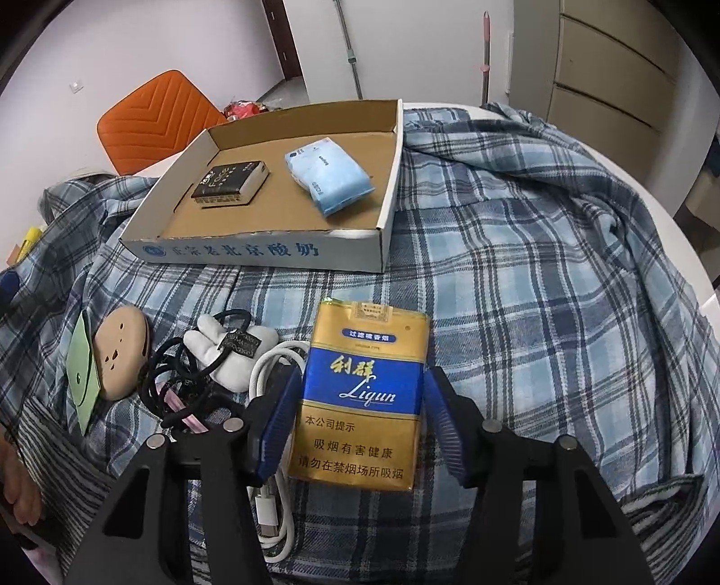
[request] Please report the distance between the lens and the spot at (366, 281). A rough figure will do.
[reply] roughly 0.17 m
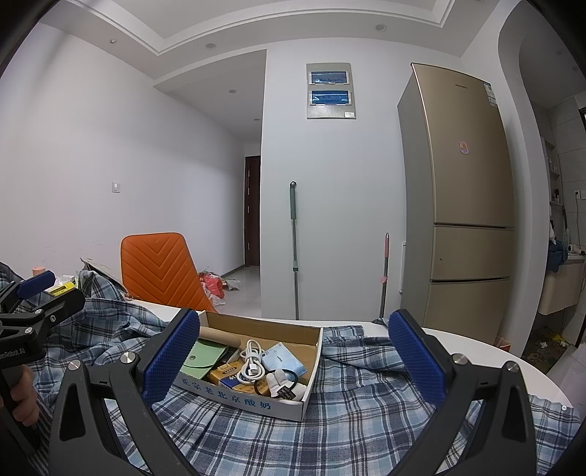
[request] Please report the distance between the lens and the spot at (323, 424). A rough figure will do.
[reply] roughly 0.20 m
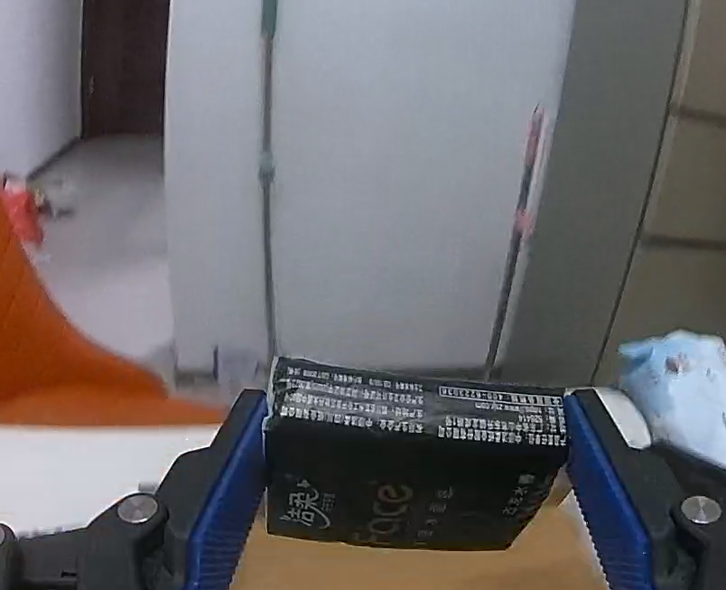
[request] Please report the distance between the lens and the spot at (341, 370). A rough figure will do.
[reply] roughly 0.11 m
